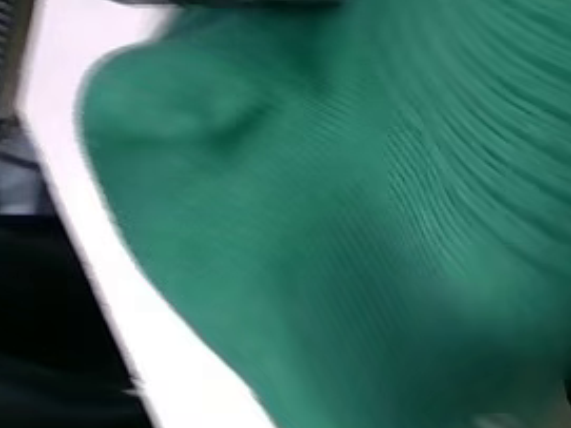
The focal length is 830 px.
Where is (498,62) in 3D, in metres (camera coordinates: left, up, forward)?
(-0.018, 0.013, 0.074)

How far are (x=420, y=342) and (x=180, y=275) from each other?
0.058 meters

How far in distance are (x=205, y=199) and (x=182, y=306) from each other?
0.059 ft

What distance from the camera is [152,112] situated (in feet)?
0.456

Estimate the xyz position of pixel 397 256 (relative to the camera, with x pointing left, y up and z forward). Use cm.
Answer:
(-1.2, -0.4, 9.1)

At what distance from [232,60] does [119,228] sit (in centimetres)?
3.8

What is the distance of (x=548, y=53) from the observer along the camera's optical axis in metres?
0.070

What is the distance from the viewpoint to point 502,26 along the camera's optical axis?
7.3 centimetres

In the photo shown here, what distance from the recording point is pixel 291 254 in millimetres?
113

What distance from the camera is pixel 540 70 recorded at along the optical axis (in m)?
0.071

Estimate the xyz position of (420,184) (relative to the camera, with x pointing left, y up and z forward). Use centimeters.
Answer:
(-1.4, 0.3, 8.8)

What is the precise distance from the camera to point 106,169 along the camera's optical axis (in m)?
0.147

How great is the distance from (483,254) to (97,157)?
8.5cm

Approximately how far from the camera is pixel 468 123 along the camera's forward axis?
0.079 metres

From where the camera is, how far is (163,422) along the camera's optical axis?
20.3 cm

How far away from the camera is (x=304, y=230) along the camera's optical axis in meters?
0.113
